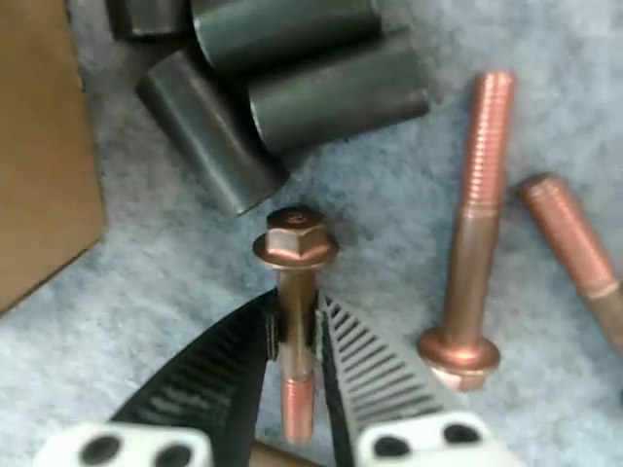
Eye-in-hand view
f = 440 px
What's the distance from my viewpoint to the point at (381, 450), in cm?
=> ~7.4 cm
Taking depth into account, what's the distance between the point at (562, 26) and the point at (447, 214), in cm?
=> ~5.0 cm
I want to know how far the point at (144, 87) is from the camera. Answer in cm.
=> ~10.4 cm
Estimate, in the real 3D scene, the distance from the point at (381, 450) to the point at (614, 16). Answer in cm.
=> ~10.5 cm
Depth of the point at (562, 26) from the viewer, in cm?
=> ~9.9 cm
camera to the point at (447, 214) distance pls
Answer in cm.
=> ~11.8 cm
